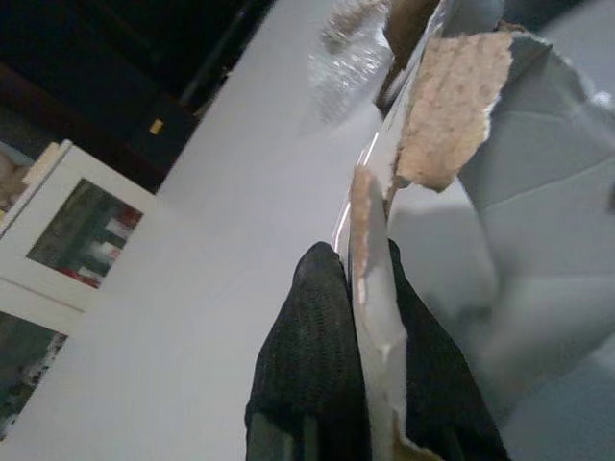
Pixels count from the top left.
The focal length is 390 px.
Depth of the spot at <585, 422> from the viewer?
The camera is 4.1 inches from the spot at <585, 422>.
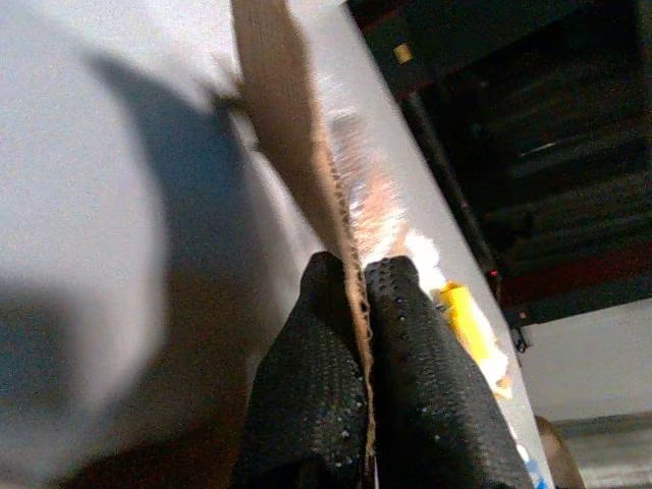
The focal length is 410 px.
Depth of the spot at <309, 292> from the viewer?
The camera is 3.0 inches from the spot at <309, 292>.
